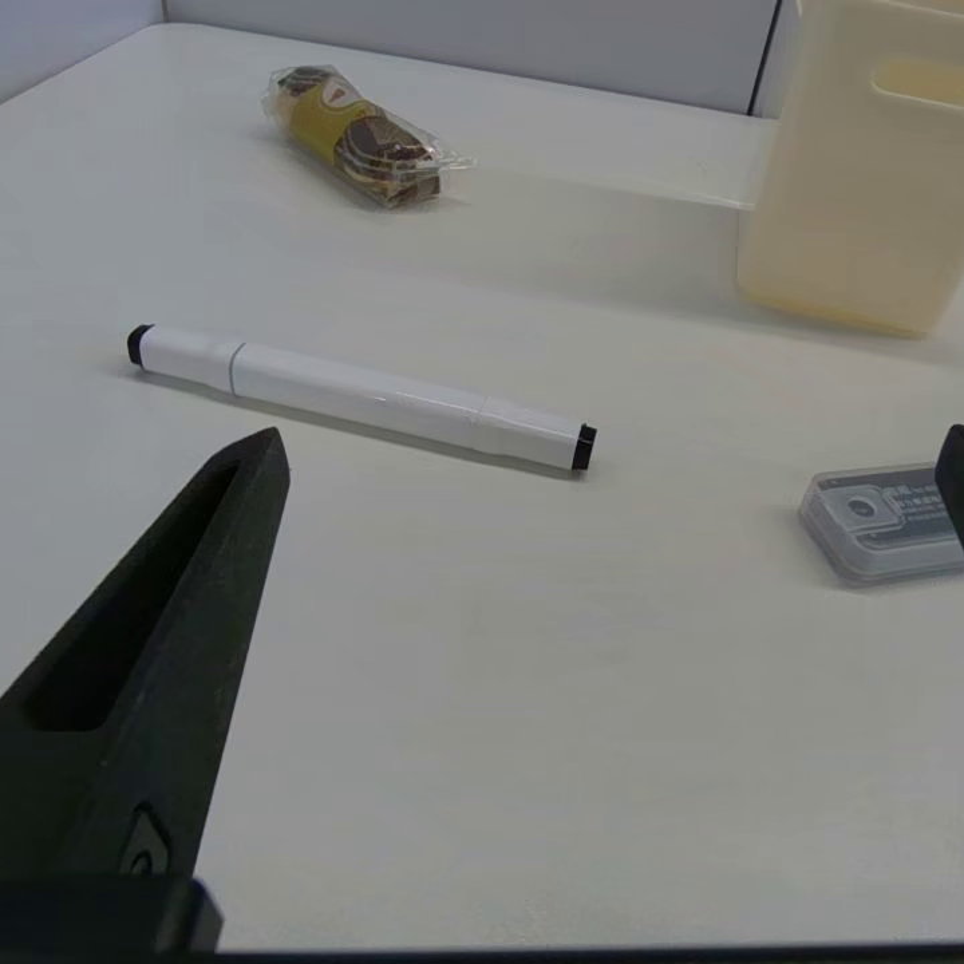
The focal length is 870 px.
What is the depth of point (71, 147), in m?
0.41
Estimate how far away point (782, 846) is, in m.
0.19
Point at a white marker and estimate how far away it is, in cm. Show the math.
Location: (406, 406)
Endpoints: (127, 342), (591, 448)
Size in pixels = sqrt((591 - 127)^2 + (448 - 342)^2) = 476 px
Real size: about 15.3 cm
Depth = focal length * real size / size in pixels = 870 * 15.3 / 476 = 28.0 cm
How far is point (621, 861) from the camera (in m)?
0.18
